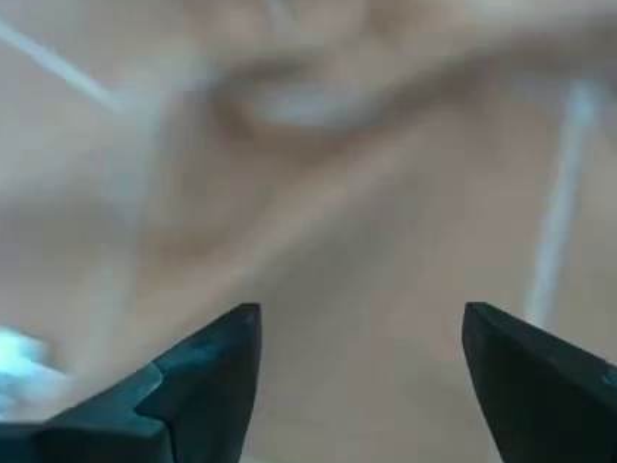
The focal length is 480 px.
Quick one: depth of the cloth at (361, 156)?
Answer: Looks like 18 cm.
